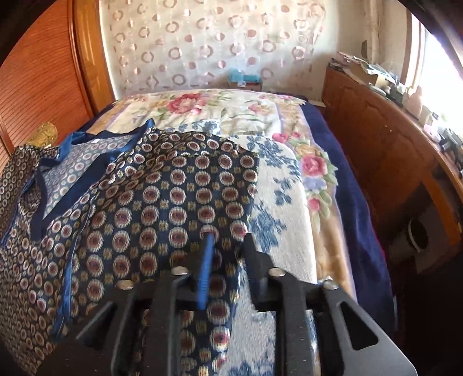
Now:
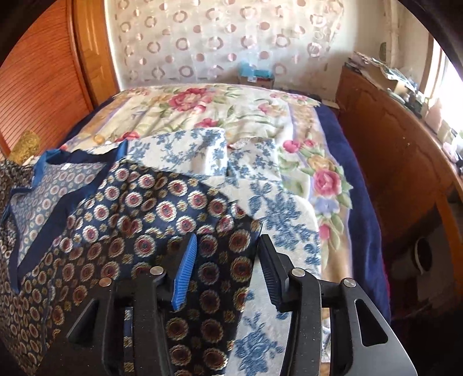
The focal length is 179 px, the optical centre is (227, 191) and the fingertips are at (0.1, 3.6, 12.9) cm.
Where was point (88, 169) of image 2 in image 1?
[119, 139]
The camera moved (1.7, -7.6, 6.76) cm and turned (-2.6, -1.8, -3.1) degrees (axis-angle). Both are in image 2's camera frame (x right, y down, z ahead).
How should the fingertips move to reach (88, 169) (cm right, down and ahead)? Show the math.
In image 1: (119, 139)
Lens distortion: too large to triangulate
Depth ≈ 17.6 cm
Right of the camera ≈ -17.7 cm
Down from the camera ≈ -2.8 cm
Offset = (right, down, depth) - fingertips = (-17.7, -2.8, 17.6) - (0.1, 3.6, 12.9) = (-17.8, -6.4, 4.7) cm
Between the fingers? no
